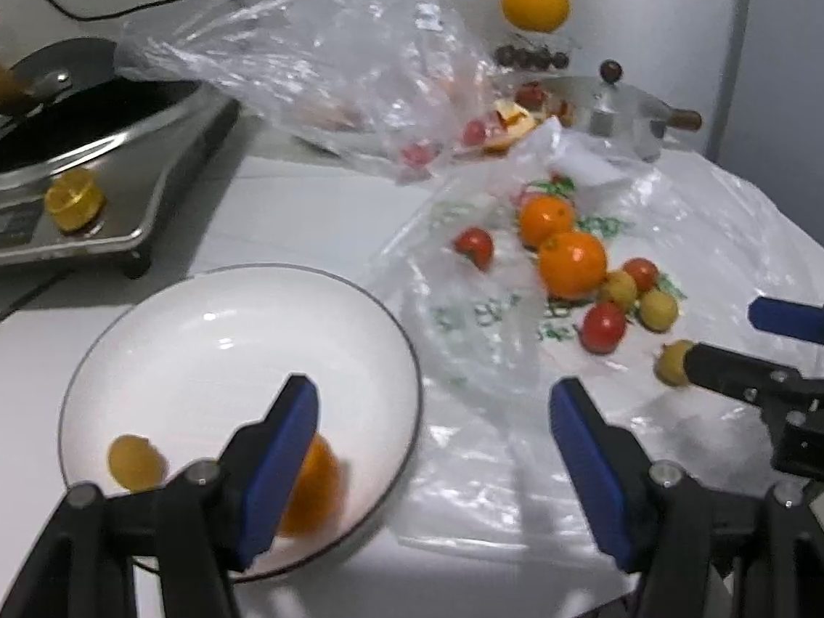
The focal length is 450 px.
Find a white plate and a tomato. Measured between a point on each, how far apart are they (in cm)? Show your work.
White plate: pixel (197, 362), depth ≈ 21.6 cm
Tomato: pixel (604, 326), depth ≈ 23.0 cm
Gap across the image ≈ 22.3 cm
Depth gap = 23.0 - 21.6 = 1.4 cm
Distance = sqrt(gap across the image^2 + depth gap^2) = sqrt(22.3^2 + 1.4^2) = 22.3 cm
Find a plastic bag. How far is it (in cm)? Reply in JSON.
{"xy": [366, 64], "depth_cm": 36.7}
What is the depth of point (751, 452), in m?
0.18
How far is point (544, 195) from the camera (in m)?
0.32
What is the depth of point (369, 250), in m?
0.32
